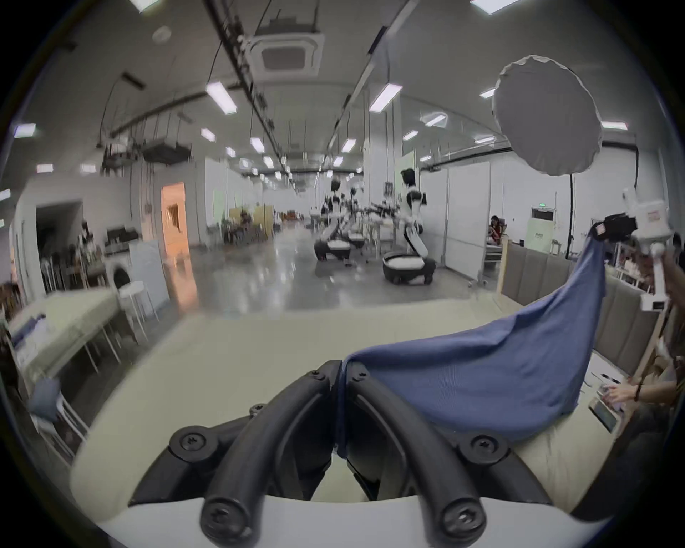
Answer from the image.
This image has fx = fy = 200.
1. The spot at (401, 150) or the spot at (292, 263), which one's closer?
The nearer one is the spot at (292, 263).
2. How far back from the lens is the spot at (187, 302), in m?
2.14 meters, roughly.
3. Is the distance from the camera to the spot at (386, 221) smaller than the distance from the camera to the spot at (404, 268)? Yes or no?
No.
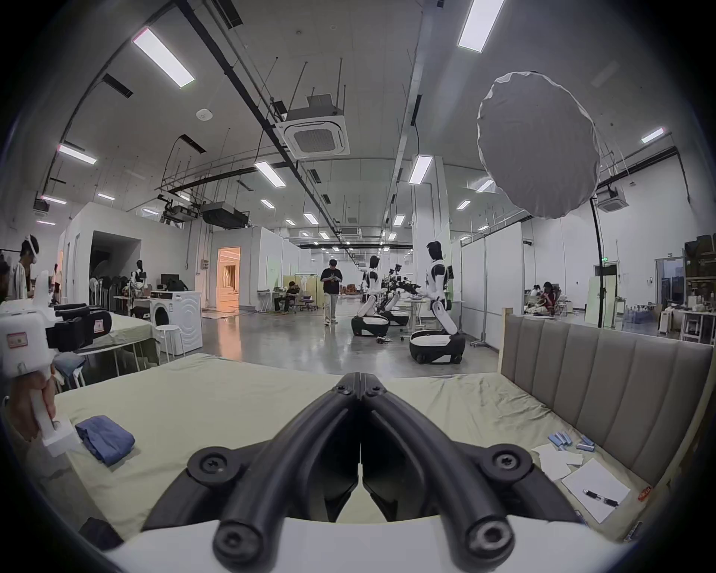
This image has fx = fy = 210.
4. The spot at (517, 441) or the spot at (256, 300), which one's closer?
The nearer one is the spot at (517, 441).
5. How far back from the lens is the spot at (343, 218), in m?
9.11 meters, roughly.
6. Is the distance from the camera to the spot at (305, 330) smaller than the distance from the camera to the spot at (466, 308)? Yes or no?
No.
